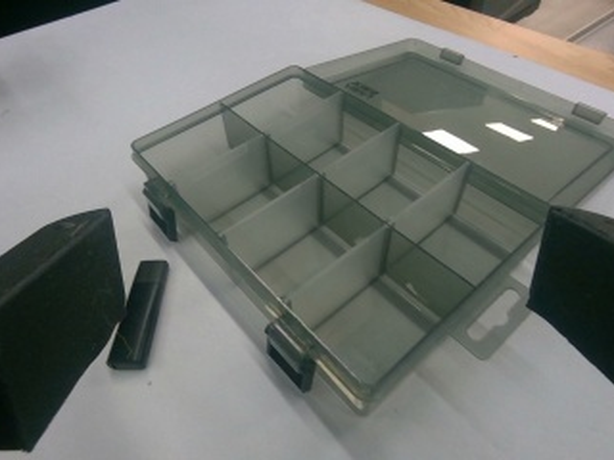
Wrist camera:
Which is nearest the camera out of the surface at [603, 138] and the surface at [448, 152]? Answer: That would be the surface at [448, 152].
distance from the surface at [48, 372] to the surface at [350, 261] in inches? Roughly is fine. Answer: They're about 5 inches apart.
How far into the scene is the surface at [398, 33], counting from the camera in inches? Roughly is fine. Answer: Close to 16 inches.
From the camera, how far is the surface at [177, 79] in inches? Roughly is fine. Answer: Around 14 inches.
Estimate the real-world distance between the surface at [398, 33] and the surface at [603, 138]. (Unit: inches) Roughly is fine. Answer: Looks like 8 inches.
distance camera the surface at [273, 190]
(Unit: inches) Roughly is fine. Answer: It's roughly 11 inches from the lens.
